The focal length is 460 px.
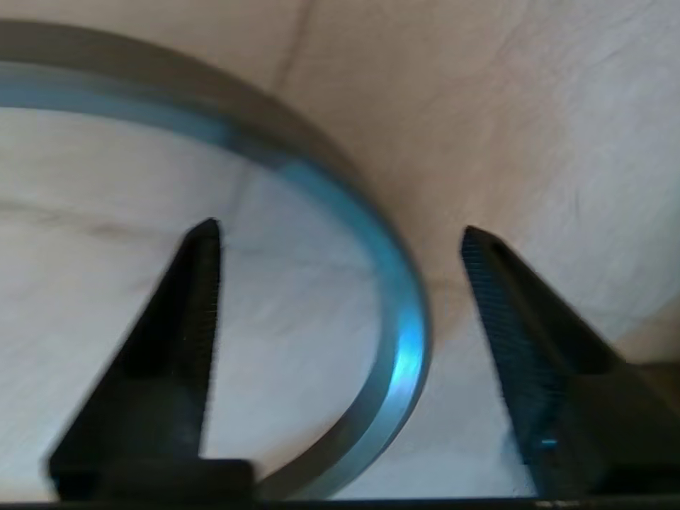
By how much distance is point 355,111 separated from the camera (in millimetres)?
125

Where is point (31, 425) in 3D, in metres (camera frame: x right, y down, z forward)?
(-0.117, 0.065, 0.165)

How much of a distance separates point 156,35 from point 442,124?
80mm

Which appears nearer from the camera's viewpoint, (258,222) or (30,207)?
(30,207)

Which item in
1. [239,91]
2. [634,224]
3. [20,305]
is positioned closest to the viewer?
[239,91]

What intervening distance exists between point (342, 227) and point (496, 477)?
0.250 m

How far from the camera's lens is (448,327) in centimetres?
20.0

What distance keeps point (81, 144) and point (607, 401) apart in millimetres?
121

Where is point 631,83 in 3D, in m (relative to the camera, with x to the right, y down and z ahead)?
(0.089, -0.053, 0.145)

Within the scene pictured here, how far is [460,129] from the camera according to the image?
139 mm

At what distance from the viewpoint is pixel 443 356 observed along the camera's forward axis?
215 mm

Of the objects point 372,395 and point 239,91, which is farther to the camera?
point 372,395

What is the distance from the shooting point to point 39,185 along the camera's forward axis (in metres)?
0.111

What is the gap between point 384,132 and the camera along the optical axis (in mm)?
132

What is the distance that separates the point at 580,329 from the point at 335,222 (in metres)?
0.081

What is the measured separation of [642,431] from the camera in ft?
0.224

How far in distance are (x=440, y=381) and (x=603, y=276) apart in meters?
0.087

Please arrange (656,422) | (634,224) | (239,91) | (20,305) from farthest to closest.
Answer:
(634,224) → (20,305) → (239,91) → (656,422)

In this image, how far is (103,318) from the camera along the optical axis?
0.473 ft

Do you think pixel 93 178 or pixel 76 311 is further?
pixel 76 311

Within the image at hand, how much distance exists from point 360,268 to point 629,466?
0.357 ft

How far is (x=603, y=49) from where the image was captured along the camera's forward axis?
13.4cm

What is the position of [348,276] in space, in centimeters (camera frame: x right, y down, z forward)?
(0.3, 0.8, 16.6)
